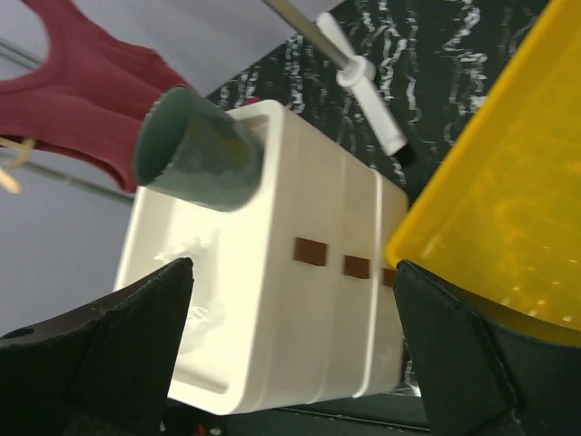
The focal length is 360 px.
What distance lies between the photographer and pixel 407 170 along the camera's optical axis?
1.648ft

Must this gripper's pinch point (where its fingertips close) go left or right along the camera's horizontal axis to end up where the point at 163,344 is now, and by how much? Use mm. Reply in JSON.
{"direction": "left", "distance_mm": 42}

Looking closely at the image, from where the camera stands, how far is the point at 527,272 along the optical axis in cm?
37.2

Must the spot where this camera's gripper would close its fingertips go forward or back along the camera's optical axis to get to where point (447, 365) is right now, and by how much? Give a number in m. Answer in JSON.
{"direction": "back", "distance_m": 0.052}

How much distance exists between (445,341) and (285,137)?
0.804 ft

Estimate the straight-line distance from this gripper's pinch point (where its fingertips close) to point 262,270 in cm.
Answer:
13.4

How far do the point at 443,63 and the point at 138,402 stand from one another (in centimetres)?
56.1

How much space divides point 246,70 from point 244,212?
66.3cm

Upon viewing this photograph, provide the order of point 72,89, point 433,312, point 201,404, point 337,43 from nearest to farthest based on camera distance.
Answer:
point 433,312 < point 201,404 < point 72,89 < point 337,43

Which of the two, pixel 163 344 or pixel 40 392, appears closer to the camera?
pixel 40 392

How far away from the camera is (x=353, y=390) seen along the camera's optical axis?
368mm

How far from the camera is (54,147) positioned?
18.02 inches

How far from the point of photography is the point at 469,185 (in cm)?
42.8

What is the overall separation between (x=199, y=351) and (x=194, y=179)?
0.480 feet

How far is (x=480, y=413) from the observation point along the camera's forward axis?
0.08m

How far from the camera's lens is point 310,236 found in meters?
0.32

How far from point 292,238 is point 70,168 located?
80.8cm

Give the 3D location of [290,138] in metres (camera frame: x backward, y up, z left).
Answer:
(-0.317, 0.074, 0.003)

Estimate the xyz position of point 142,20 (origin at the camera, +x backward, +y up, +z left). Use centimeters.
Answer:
(-75.2, 43.1, 32.5)

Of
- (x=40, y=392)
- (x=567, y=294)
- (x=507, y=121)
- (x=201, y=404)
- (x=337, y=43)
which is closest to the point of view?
(x=40, y=392)

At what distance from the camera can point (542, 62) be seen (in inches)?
15.33

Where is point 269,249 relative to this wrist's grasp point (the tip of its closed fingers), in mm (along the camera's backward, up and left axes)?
(-137, -3, 18)

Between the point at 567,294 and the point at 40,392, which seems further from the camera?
the point at 567,294

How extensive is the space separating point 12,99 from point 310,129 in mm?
379

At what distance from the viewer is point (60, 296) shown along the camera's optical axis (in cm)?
80.2

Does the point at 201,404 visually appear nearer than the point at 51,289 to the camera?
Yes

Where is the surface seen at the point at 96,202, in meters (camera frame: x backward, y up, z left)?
(-0.903, 0.051, 0.505)
